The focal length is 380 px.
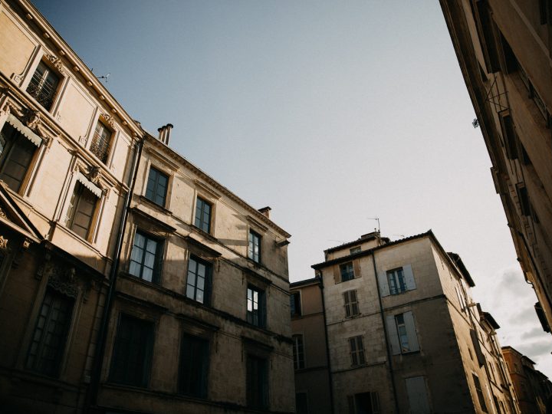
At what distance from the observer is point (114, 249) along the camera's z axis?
11778 millimetres

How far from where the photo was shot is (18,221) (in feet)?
29.2

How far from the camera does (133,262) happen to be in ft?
40.3

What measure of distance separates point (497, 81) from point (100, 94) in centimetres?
1198

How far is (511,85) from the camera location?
801cm

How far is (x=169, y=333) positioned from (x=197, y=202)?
18.7 feet

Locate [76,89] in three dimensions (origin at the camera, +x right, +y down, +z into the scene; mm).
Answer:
(-6357, -3745, 12034)

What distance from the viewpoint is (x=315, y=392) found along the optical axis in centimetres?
2268

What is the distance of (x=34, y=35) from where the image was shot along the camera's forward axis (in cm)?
1086

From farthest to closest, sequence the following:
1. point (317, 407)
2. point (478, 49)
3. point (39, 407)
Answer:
point (317, 407) > point (478, 49) > point (39, 407)

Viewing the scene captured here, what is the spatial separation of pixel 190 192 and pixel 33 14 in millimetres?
7623

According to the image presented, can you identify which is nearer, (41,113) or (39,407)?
(39,407)

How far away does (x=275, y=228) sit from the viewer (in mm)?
19939

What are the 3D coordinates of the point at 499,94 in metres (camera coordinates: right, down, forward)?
(5.62, -2.83, 9.40)

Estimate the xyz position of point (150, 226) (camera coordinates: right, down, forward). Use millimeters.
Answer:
(-4383, 685, 13194)

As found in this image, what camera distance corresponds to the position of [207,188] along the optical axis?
16.4 meters

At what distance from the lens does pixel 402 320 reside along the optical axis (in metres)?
22.2

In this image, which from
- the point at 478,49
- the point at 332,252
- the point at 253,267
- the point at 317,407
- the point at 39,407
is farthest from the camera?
the point at 332,252

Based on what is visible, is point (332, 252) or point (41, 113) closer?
point (41, 113)

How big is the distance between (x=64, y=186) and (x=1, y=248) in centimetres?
275

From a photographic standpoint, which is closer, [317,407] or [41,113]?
[41,113]

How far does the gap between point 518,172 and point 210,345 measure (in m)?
11.5

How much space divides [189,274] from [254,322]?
389 centimetres
